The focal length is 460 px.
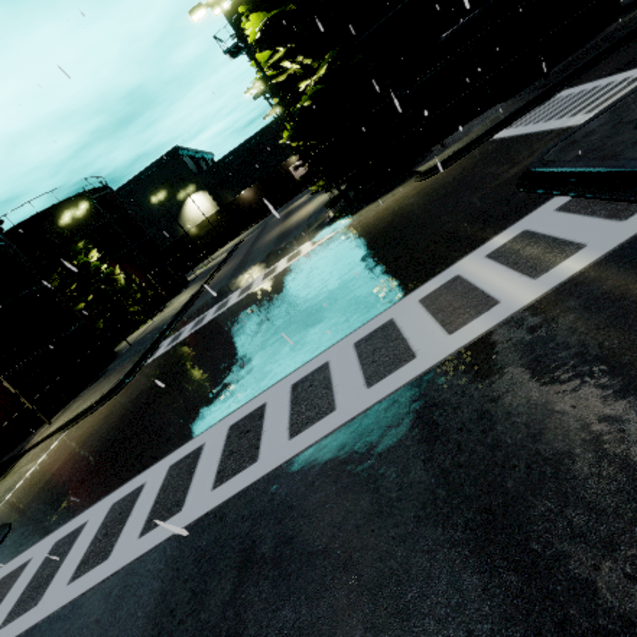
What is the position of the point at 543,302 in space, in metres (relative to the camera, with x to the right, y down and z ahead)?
(2.85, -0.20, 5.60)

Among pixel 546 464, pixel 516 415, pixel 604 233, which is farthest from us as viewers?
pixel 604 233

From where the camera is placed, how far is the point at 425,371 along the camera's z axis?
237 inches

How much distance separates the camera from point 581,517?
121 inches

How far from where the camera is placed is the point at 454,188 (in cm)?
1367

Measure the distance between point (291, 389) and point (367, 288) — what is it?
135 inches

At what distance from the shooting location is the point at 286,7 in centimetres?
1905

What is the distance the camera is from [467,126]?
21.2 m

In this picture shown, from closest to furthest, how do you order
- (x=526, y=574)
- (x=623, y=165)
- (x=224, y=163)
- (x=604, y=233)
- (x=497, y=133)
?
(x=526, y=574), (x=604, y=233), (x=623, y=165), (x=497, y=133), (x=224, y=163)

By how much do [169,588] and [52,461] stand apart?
42.2 feet

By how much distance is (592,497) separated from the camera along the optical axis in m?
3.15

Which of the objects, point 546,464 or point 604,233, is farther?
point 604,233

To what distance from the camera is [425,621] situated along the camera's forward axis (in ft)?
10.5

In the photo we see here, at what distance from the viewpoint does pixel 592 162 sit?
7668 millimetres

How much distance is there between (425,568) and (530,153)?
11.3m

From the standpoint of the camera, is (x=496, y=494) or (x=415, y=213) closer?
(x=496, y=494)

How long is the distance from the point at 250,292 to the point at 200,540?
1535 centimetres

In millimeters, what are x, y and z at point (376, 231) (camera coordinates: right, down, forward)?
(1969, -2877, 15315)

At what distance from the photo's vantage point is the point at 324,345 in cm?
925

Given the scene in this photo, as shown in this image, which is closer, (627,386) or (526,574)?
(526,574)

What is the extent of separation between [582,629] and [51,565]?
9009mm

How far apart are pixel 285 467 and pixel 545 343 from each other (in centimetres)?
367

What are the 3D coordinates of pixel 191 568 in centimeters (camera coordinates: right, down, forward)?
(-151, 301, 565)
